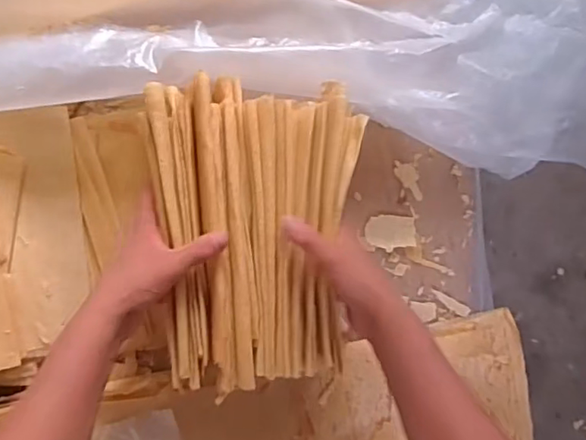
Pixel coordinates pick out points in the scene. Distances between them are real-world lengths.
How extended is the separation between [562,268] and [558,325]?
125mm

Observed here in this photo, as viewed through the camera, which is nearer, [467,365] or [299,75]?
[299,75]

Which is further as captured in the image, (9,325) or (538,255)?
(538,255)

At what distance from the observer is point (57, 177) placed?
0.598 metres

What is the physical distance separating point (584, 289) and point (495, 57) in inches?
33.16

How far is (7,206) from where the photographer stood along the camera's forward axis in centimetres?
57.9

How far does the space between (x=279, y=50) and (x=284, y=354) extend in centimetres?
29.5

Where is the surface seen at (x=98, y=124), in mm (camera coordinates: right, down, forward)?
(-212, -105, 617)

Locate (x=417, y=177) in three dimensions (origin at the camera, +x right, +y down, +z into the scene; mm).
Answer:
(145, -49, 660)

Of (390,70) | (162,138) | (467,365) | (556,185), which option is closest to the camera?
(162,138)

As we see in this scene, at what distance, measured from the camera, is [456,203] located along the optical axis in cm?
67.1

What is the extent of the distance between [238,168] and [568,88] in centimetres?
37.1

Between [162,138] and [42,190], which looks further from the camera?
[42,190]

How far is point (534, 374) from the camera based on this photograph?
1.228 meters

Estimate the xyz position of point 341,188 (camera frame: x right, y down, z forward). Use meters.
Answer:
(0.046, -0.030, 0.536)

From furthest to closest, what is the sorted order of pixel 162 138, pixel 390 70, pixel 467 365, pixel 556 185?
pixel 556 185
pixel 467 365
pixel 390 70
pixel 162 138

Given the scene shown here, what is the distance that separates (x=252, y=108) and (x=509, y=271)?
877 millimetres

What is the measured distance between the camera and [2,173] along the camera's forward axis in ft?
1.883

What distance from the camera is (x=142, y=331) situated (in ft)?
2.079

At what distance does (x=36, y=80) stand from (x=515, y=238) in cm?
100.2

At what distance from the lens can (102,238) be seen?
2.033 ft

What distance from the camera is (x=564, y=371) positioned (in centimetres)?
123.5

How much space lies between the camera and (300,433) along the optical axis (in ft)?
2.085
